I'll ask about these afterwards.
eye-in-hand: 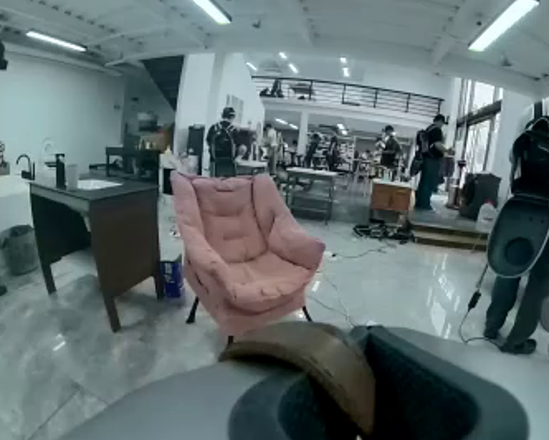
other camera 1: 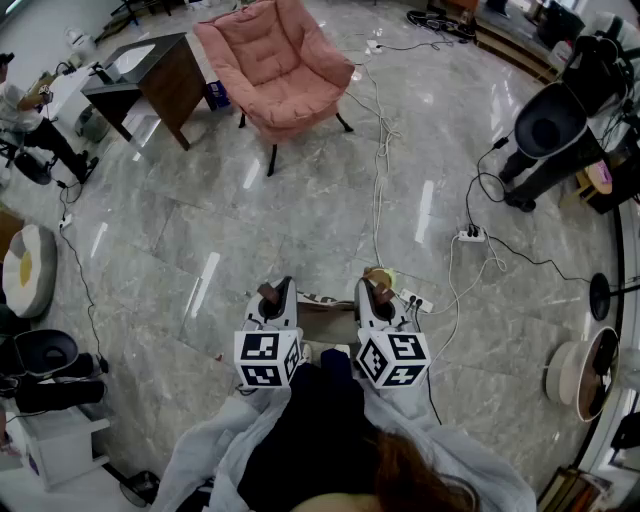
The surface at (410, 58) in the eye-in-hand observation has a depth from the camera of 9.2 ft.
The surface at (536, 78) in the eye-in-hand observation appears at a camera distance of 6.6 ft.
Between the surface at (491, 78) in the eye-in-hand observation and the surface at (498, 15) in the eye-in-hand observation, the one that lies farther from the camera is the surface at (491, 78) in the eye-in-hand observation.
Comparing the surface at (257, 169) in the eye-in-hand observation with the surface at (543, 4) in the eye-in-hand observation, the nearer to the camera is the surface at (543, 4) in the eye-in-hand observation.
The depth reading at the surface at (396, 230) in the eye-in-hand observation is 9.9 ft.
